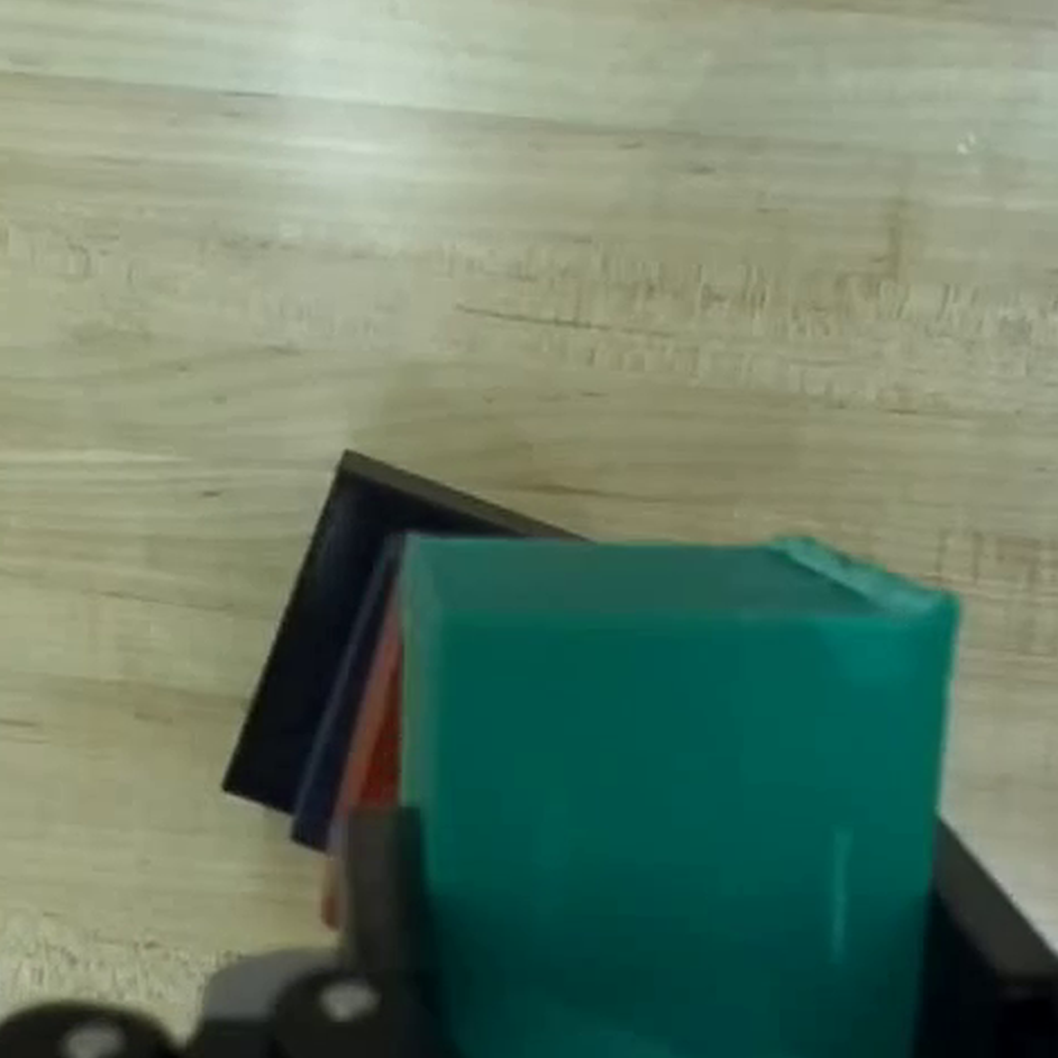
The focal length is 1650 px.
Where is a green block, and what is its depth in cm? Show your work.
Position in the image: (672, 742)
Edges: (421, 815), (935, 815)
Apparent span = 935 - 421 = 514 px
Actual span: about 4.5 cm
Depth = focal length * actual span / apparent span = 1650 * 4.5 / 514 = 14.4 cm
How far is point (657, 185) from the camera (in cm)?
35.7
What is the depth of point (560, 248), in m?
0.361
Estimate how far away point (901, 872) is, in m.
0.146
